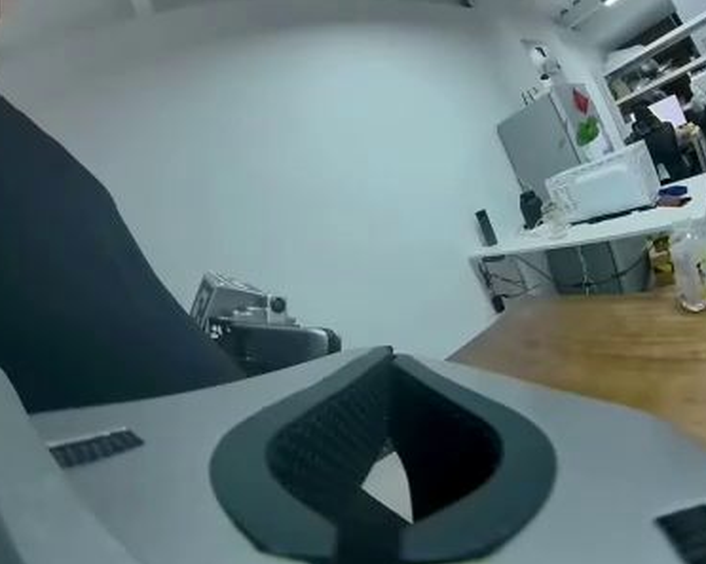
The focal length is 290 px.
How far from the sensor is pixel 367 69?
1490mm

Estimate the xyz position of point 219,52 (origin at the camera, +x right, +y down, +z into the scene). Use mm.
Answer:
(-843, -1264, 1277)

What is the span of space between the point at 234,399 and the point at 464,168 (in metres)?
1.91

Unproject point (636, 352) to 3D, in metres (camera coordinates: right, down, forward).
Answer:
(0.507, 0.166, 0.392)

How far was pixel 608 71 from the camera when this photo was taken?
2166 millimetres

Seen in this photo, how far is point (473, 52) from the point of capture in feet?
5.56

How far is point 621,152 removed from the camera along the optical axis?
2.555ft

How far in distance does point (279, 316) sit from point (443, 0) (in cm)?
299.8

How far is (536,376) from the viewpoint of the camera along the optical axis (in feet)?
1.73

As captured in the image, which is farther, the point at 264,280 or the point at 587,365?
the point at 264,280

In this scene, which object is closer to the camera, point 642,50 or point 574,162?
point 574,162

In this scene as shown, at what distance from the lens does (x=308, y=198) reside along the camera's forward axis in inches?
56.68

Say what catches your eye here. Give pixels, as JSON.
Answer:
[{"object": "bottle", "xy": [693, 274]}]

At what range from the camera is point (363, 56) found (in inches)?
58.29

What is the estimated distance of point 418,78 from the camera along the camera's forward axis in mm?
1576

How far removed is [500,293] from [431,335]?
537 mm

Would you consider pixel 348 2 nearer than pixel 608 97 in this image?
Yes

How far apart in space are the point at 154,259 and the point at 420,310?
1376 millimetres
